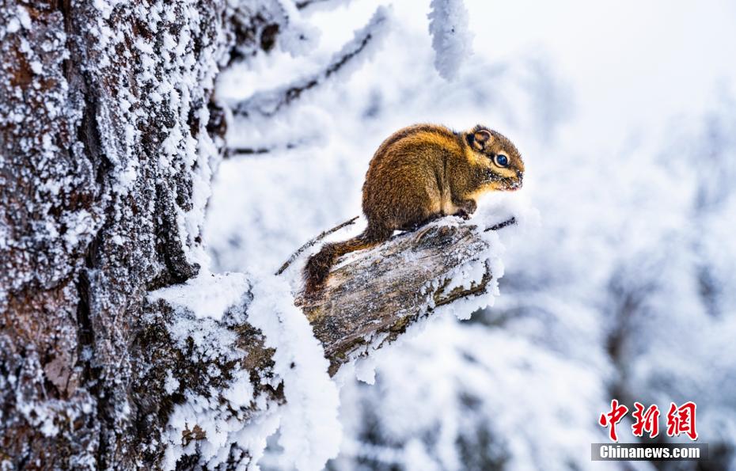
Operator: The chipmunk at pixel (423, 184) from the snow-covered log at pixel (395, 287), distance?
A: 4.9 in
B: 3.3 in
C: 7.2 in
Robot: A: 4.9 in
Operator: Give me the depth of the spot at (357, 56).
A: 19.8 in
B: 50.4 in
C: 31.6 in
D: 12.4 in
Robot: A: 19.8 in
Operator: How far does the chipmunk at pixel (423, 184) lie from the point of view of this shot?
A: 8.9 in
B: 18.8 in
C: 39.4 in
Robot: B: 18.8 in
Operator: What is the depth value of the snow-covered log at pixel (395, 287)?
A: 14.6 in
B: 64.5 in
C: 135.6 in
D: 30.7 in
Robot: A: 14.6 in
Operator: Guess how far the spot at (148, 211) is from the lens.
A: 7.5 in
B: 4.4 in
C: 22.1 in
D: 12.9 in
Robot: D: 12.9 in
